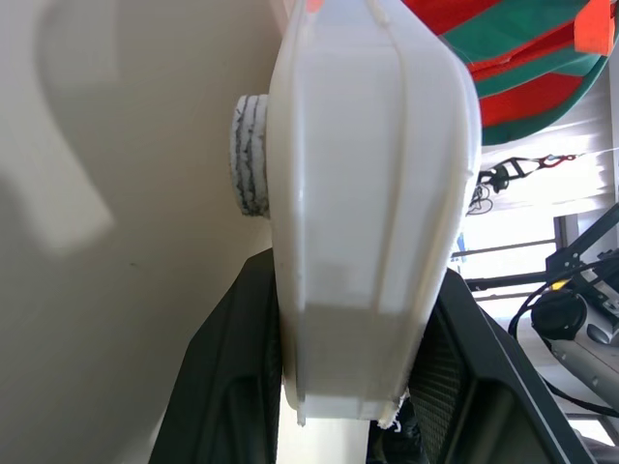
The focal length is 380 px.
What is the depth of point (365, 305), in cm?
6.3
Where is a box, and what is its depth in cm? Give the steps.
Pixel: (368, 193)
Edge pixels: (270, 213), (465, 213)
Span in pixels = 465 − 270 = 195 px
Actual span ≈ 3.0 cm
Distance from the camera = focal length × actual span / span in pixels = 380 × 3.0 / 195 = 5.8 cm
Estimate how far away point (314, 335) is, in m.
0.07
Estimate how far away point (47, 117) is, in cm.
6.7
